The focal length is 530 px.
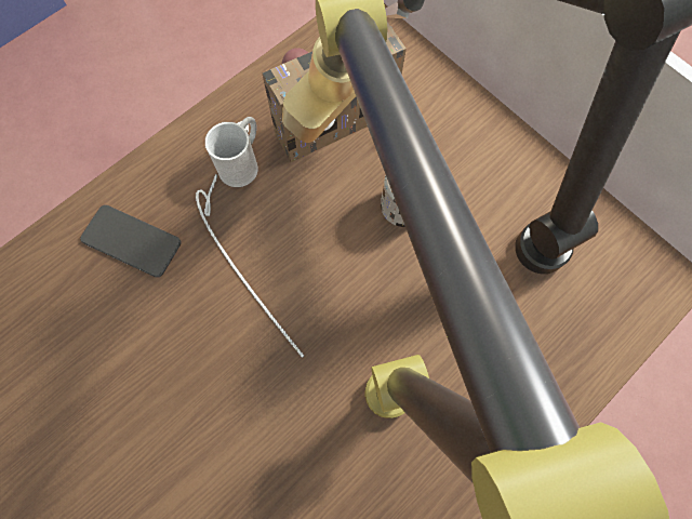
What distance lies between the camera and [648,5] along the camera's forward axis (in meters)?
0.439

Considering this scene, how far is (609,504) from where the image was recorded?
0.646 ft

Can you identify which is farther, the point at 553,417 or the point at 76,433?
the point at 76,433

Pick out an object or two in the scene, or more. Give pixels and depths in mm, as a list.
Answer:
- phone (131, 240): 851 mm
- mug (229, 146): 885 mm

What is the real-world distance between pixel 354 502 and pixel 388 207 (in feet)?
1.423

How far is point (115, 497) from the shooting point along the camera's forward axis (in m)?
0.740

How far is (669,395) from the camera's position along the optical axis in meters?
1.626

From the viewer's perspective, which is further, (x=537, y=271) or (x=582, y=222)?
(x=537, y=271)

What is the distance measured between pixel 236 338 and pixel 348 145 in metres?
0.379

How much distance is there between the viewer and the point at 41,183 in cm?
183.0

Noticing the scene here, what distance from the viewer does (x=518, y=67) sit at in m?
0.983

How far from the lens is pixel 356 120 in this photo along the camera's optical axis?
0.891 metres

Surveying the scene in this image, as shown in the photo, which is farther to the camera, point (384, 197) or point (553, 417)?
point (384, 197)

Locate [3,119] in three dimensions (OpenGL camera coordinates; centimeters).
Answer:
(-123.4, 50.5, -190.7)

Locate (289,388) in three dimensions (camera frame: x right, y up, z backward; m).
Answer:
(-0.085, -0.193, -0.789)

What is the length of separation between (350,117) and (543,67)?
0.363 m

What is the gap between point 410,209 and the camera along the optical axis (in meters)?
0.323

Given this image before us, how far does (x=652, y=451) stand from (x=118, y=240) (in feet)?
5.209
